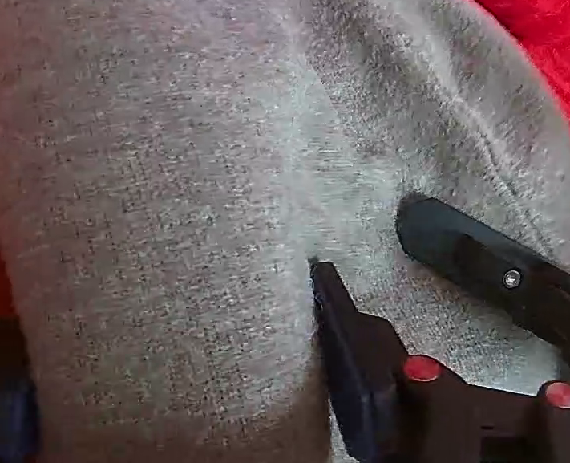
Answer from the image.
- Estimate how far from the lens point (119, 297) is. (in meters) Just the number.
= 0.08
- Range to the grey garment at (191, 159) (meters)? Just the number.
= 0.09
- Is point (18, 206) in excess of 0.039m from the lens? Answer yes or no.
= yes
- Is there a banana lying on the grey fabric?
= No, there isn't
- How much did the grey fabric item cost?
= Can't tell from the photo
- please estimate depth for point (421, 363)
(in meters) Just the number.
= 0.09
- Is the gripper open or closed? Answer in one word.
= Open
